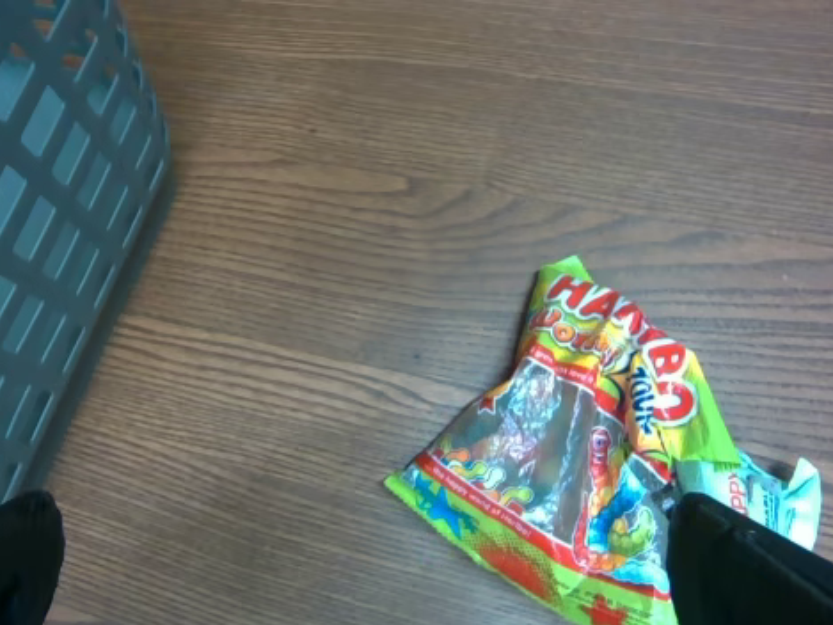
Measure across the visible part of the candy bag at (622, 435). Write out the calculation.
Actual size ≈ 13.4 cm
Endpoints: (514, 582), (685, 351)
Size in the image = √((685 - 514)² + (582 - 351)²) = 287 px
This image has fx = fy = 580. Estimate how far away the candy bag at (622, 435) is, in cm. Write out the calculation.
Depth = focal length · actual size / size in the image = 580 · 13.4 / 287 = 27.1 cm
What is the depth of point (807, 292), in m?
0.317
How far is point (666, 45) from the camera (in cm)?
37.5
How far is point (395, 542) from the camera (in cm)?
29.8
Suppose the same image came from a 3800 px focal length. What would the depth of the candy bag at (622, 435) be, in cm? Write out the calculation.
Depth = focal length · actual size / size in the image = 3800 · 13.4 / 287 = 177.4 cm
